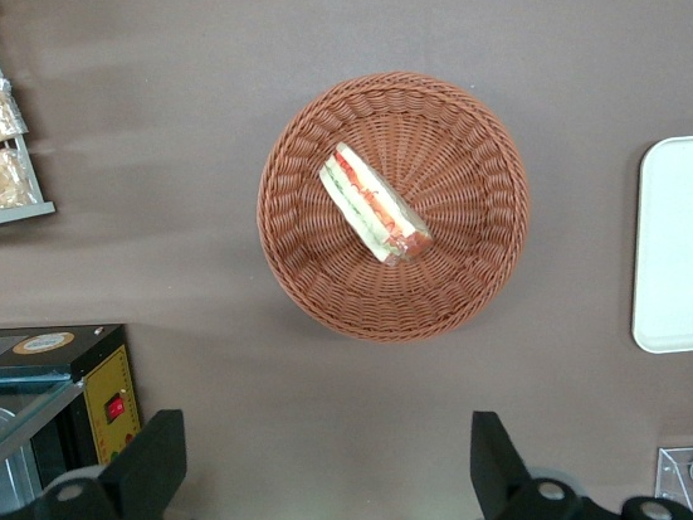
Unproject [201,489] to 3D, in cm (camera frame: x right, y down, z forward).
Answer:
(-20.2, 32.0, 68.7)

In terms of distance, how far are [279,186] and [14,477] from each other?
41.7cm

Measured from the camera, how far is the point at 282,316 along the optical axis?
0.62 metres

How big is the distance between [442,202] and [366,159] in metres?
0.10

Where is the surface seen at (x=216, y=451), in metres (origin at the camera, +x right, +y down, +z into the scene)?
(-0.176, 0.261, 0.671)

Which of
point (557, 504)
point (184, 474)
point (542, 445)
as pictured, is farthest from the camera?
point (542, 445)

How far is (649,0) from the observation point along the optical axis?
0.51 meters

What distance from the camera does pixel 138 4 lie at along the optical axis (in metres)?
0.54

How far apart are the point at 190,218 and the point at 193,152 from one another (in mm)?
78

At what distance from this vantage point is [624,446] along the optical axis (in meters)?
0.64

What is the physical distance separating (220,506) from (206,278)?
0.33 m

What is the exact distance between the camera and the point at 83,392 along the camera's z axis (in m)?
0.53

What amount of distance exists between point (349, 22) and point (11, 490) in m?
0.62

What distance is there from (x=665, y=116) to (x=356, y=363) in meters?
0.47

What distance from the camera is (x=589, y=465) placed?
25.53 inches

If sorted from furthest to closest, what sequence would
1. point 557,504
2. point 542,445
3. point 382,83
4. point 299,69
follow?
point 542,445
point 299,69
point 382,83
point 557,504

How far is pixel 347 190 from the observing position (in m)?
0.51

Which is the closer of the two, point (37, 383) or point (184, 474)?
point (184, 474)

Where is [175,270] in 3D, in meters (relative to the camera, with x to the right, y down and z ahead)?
(-0.211, 0.012, 0.613)

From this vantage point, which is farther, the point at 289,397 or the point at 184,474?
the point at 289,397

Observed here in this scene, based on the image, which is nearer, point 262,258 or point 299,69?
point 299,69

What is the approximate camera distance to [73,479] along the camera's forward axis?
0.364 ft

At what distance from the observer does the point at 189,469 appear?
680 mm
